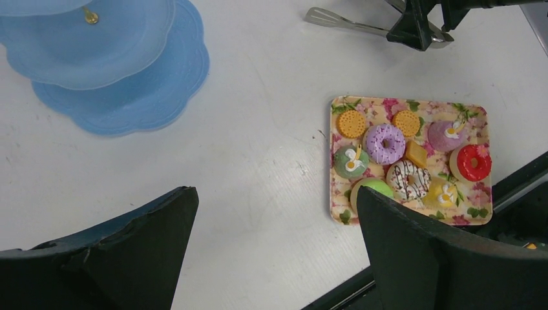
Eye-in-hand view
The purple donut at (383, 138) and the red donut at (470, 163) sit about 16.8 centimetres from each other.
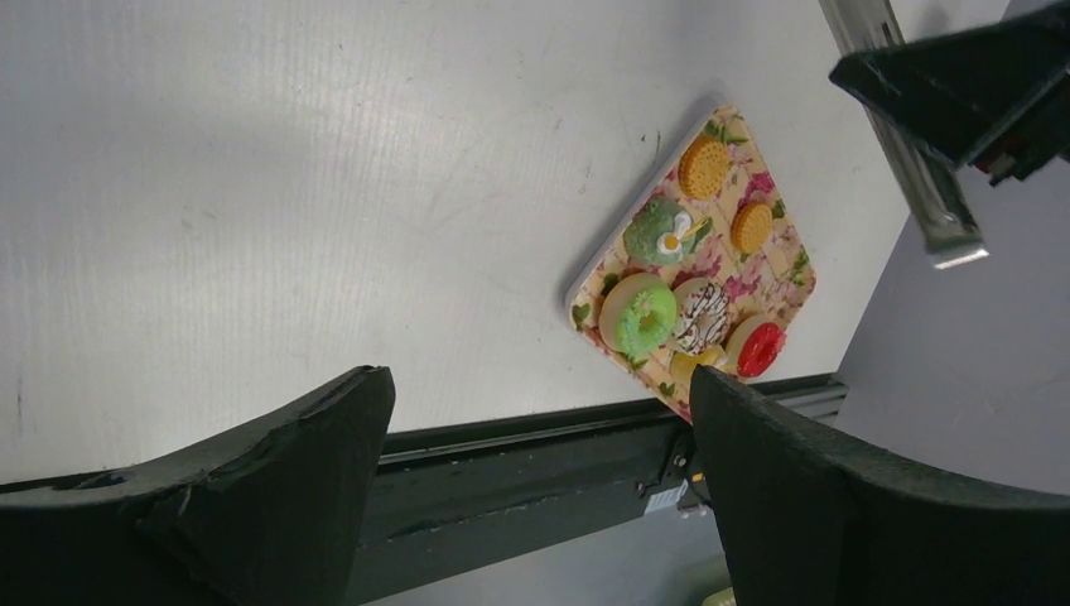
The green iced donut at (636, 318) and the orange biscuit at (752, 226) sit about 16.1 centimetres from each other.
